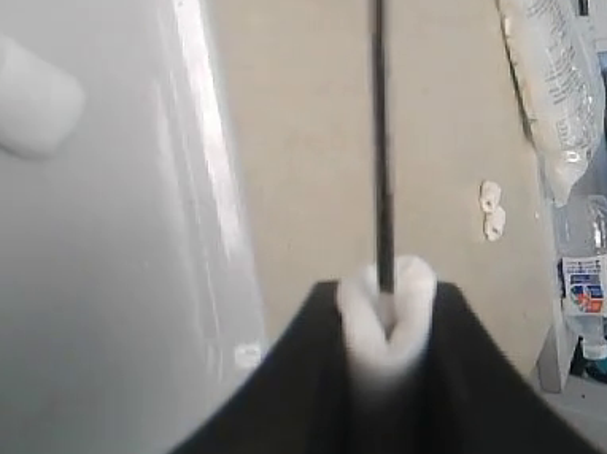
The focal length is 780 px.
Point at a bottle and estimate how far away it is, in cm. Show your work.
Position in the image: (583, 219)
Opposite edges: (582, 195), (590, 359)
Apparent span = √((590 - 582)² + (359 - 195)²) = 164 px
Real span ≈ 20.4 cm
Depth = focal length × real span / apparent span = 780 × 20.4 / 164 = 97.0 cm
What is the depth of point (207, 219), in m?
0.264
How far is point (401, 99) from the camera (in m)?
0.486
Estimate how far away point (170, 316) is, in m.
0.243
